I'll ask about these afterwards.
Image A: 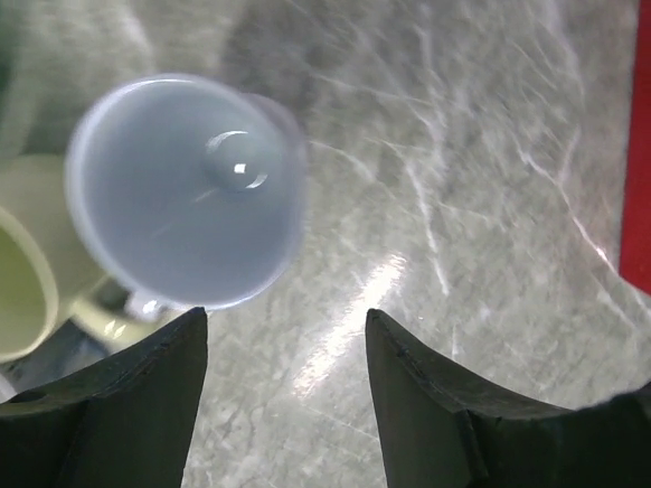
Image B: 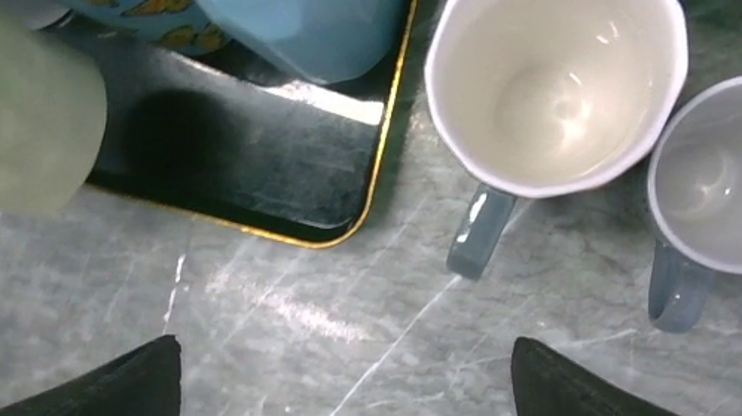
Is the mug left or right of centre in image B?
right

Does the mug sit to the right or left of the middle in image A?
left

